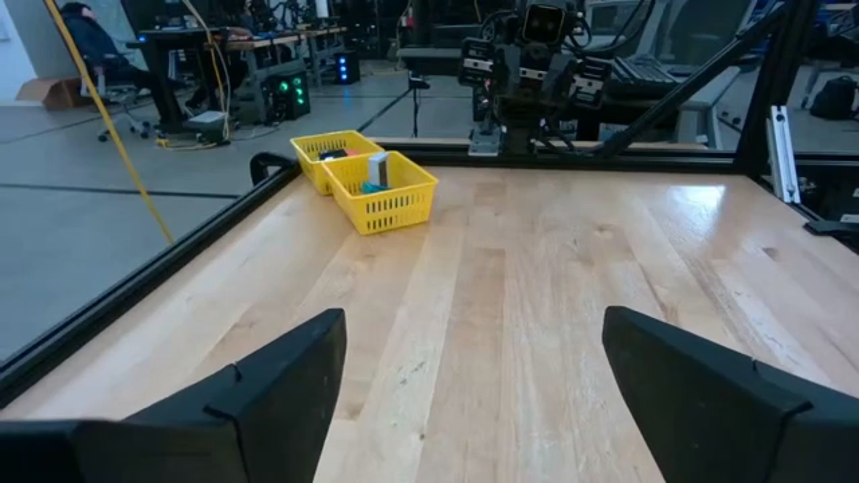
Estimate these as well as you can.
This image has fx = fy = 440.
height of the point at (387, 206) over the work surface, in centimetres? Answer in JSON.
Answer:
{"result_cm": 3.5}
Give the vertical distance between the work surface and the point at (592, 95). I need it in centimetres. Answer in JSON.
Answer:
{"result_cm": 13.9}
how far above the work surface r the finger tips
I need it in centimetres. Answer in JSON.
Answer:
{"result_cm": 17.7}
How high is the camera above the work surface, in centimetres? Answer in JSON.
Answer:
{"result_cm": 24.8}
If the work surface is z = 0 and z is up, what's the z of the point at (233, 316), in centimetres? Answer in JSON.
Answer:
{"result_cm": 0.0}
